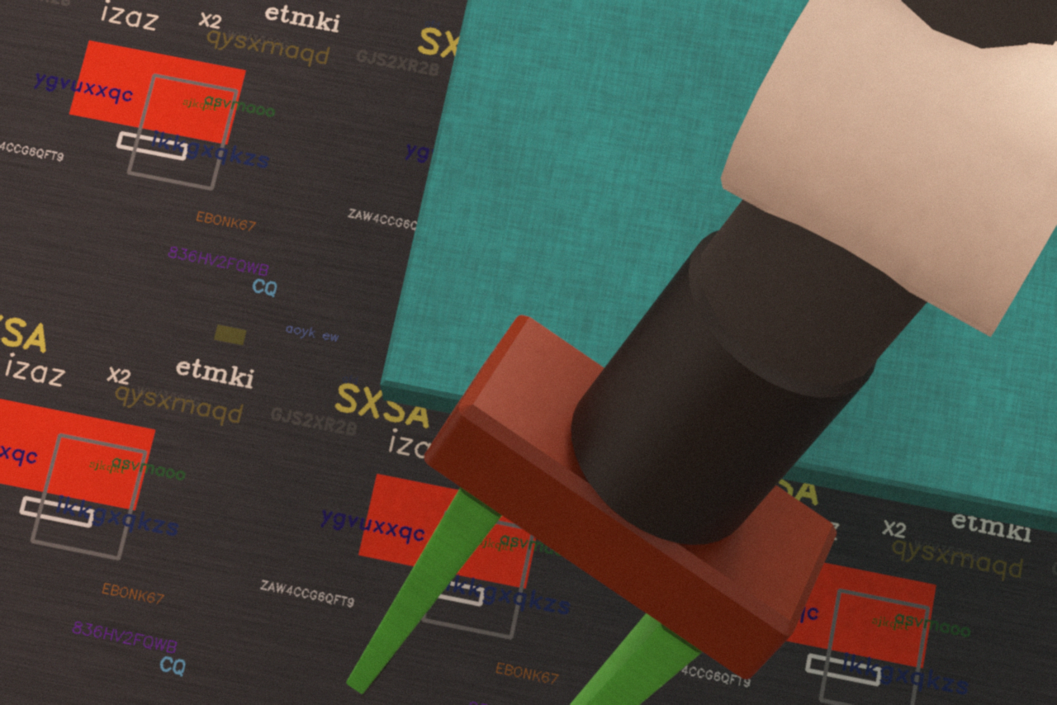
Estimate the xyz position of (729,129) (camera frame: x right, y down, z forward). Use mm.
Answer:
(89, -99, 1149)

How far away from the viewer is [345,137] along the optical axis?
2.094 m

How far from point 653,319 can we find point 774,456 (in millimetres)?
51

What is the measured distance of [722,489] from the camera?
2.396ft

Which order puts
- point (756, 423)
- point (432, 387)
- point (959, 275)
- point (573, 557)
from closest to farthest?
point (959, 275), point (756, 423), point (573, 557), point (432, 387)

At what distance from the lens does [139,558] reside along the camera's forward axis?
1996mm

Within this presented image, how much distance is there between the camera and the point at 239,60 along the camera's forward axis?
2112 millimetres

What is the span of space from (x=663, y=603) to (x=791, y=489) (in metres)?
1.259

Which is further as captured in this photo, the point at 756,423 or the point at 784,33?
the point at 784,33

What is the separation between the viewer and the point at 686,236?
1.135 m

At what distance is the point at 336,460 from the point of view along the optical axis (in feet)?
6.620

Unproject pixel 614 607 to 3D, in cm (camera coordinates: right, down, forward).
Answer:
(6.6, 19.6, 198.6)

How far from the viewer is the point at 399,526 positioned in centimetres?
200.3

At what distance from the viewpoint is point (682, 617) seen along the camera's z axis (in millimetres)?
765

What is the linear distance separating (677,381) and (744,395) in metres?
0.021

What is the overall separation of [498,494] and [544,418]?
1.04 inches

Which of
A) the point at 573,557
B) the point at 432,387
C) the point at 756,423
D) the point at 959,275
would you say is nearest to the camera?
the point at 959,275

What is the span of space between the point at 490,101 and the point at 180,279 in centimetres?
94.5

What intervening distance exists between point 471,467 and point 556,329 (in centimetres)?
36.5

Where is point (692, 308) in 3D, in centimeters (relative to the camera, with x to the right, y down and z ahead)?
(4.5, -1.2, 70.5)

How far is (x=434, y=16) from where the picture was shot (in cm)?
212.4

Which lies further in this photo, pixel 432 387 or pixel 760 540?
pixel 432 387
